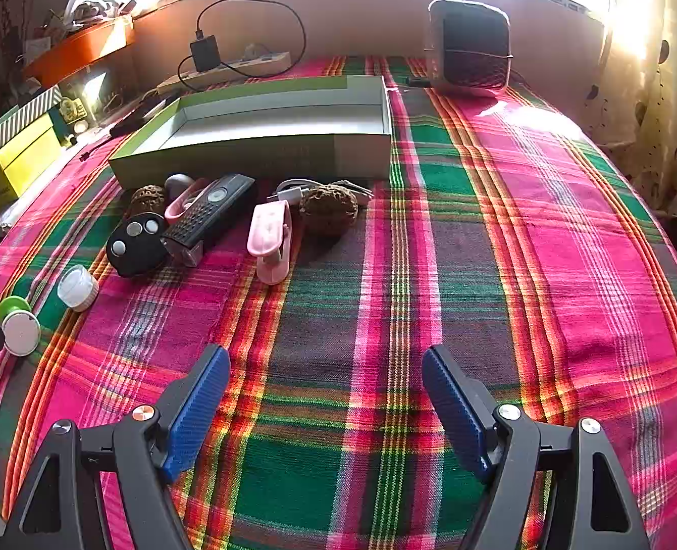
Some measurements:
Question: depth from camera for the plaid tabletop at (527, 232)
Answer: 17 centimeters

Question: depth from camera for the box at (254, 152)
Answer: 20 centimeters

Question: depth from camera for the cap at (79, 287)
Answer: 14 centimeters

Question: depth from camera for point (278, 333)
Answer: 14 centimeters

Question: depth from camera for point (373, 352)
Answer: 13 centimeters

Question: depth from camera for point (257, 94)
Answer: 29 centimeters

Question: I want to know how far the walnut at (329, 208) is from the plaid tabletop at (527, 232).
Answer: 13 centimeters

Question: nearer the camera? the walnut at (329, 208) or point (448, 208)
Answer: the walnut at (329, 208)

